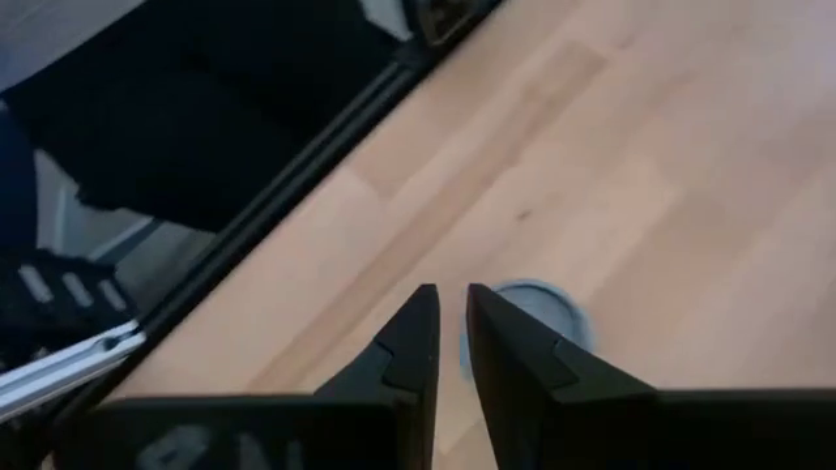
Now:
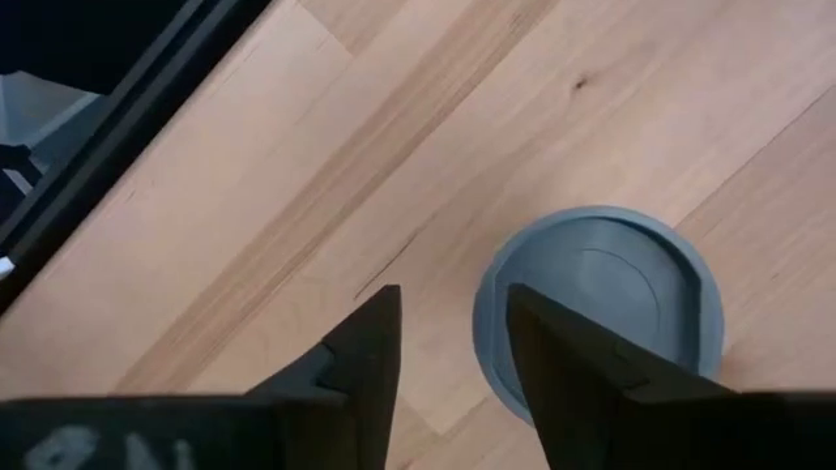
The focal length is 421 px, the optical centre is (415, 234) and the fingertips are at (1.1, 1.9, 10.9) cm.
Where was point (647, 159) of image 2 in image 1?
[563, 261]
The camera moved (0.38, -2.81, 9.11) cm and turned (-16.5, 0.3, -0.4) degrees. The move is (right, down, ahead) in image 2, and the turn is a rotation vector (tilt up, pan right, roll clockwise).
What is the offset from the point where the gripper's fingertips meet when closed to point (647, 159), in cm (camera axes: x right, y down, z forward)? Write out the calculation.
In image 1: (563, 261)
Lens distortion: small
With the camera's turn undone = (563, 261) rotated by (16.5, -0.3, 0.4) degrees = (564, 139)
Shift in x = 564 - 647 = -83 px
Pixels from centre = 564 - 415 = 149 px
Depth = (focal length × move right - pixels from centre × move ahead) / shift = (421 × 0.38 - 149 × 9.11) / (-83) = (159.98 - 1357.39) / (-83) = -1197.41 / (-83) = 14.4 cm
Right of the camera = (x - centre x) × depth / focal length = (647 - 415) × 14.4 / 421 = 7.9 cm
Down from the camera = (y - centre y) × depth / focal length = (159 - 234) × 14.4 / 421 = -2.6 cm
From the fingertips = (right, down, depth) - fingertips = (7.9, -2.6, 14.4) - (1.1, 1.9, 10.9) = (6.8, -4.5, 3.5) cm
Between the fingers? no
